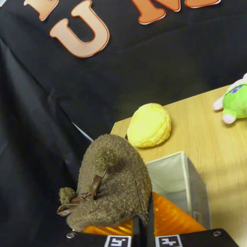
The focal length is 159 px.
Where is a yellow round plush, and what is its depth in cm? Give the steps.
Position in the image: (149, 125)
Edges: (127, 131), (171, 120)
Span in pixels = √((171 − 127)² + (131 − 120)²) = 45 px
Real span ≈ 14.9 cm
Depth = focal length × real span / span in pixels = 159 × 14.9 / 45 = 52.6 cm
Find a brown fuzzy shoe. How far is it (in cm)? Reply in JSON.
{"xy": [113, 184], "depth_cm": 12.2}
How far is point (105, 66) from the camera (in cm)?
71.1
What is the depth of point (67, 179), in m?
0.835
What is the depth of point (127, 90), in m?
0.796
